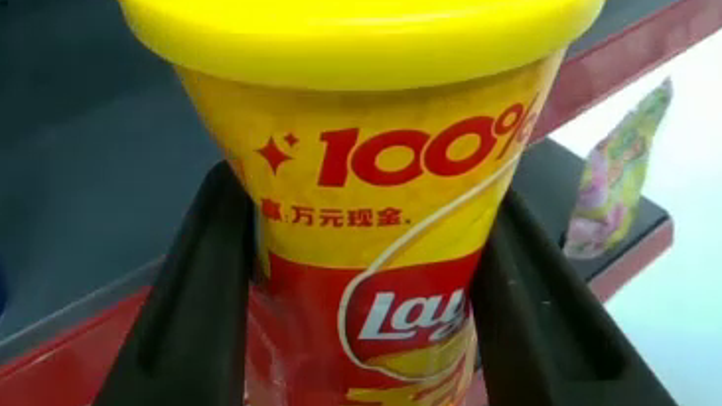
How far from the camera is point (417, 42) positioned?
2.46 inches

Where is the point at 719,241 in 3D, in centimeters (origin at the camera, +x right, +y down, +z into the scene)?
(87.1, 9.6, 162.9)

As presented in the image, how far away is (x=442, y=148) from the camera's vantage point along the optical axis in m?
0.08

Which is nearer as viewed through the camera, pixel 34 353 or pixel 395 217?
pixel 395 217

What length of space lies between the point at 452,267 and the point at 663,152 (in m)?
1.94

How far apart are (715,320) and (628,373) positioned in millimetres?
1579

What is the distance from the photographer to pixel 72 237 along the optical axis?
29.8 centimetres

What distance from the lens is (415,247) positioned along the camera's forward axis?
89 millimetres

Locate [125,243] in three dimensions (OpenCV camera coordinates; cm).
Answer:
(-11.2, 2.0, 29.5)

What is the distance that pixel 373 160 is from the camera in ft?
0.25

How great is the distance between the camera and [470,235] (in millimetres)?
93

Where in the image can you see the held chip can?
(367, 138)

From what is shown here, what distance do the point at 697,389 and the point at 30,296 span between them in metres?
1.37

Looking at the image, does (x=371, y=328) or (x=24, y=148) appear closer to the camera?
(x=371, y=328)

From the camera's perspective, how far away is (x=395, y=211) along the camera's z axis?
8.3 centimetres

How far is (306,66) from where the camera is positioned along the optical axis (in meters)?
0.06

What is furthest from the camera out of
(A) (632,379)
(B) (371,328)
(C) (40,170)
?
(C) (40,170)
